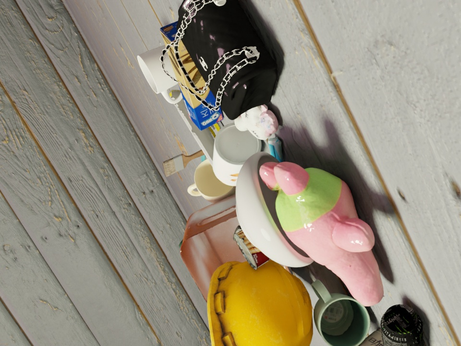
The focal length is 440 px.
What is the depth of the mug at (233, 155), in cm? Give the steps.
Edges: (250, 132), (217, 177)
Actual size: about 10.0 cm
Size in the image = sqrt((250 - 217)^2 + (177 - 132)^2) = 56 px
Depth = focal length * actual size / size in the image = 440 * 10.0 / 56 = 78.6 cm
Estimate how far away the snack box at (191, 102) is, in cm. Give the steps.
Edges: (161, 27), (212, 125)
Actual size: about 20.5 cm
Size in the image = sqrt((212 - 161)^2 + (125 - 27)^2) = 110 px
Depth = focal length * actual size / size in the image = 440 * 20.5 / 110 = 82.0 cm
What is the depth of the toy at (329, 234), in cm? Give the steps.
Edges: (290, 162), (370, 306)
Actual size: about 20.9 cm
Size in the image = sqrt((370 - 290)^2 + (306 - 162)^2) = 165 px
Depth = focal length * actual size / size in the image = 440 * 20.9 / 165 = 55.7 cm
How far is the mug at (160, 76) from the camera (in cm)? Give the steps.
Edges: (152, 49), (172, 104)
Actual size: about 11.9 cm
Size in the image = sqrt((172 - 152)^2 + (104 - 49)^2) = 59 px
Depth = focal length * actual size / size in the image = 440 * 11.9 / 59 = 88.7 cm
